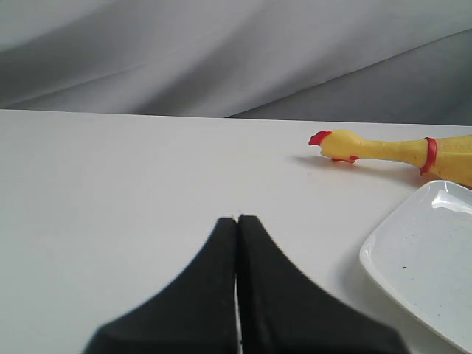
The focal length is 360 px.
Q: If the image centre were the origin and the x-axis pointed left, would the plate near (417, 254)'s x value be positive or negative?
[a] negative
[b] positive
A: a
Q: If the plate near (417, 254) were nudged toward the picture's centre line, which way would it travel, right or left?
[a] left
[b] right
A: a
